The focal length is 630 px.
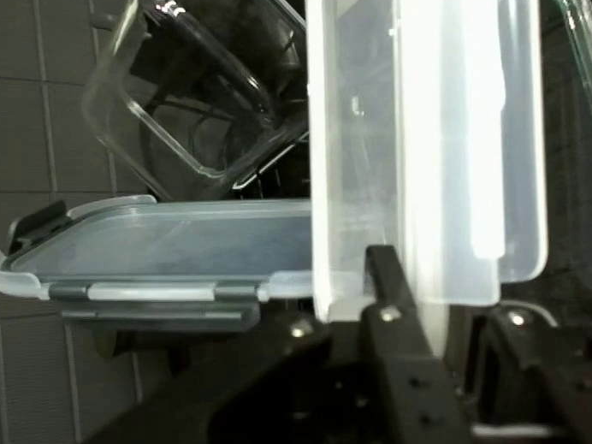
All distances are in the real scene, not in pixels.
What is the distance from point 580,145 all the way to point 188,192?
30.7 centimetres

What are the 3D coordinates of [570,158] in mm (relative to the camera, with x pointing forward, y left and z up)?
(284, -126, 29)

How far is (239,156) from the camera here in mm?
468

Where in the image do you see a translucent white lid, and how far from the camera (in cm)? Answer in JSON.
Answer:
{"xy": [429, 91], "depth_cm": 15.7}

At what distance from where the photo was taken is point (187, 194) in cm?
49.9

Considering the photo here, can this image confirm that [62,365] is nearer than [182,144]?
Yes

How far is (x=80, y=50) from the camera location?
553 millimetres

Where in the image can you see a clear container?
(215, 83)

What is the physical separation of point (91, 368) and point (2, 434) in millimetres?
73

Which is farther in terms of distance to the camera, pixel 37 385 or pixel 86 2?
pixel 86 2

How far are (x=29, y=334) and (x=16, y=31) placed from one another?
25.5cm

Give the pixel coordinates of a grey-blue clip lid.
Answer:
(188, 240)

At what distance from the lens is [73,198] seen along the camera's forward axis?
0.512 meters

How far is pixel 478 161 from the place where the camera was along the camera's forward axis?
0.508ft

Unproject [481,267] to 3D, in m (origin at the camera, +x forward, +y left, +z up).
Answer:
(0.152, -0.045, -0.011)

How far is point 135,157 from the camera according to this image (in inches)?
19.58

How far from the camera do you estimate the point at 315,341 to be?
11.8 centimetres

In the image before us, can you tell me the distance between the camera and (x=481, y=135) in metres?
0.155

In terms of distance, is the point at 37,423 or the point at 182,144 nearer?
the point at 37,423

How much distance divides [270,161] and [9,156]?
0.214 meters
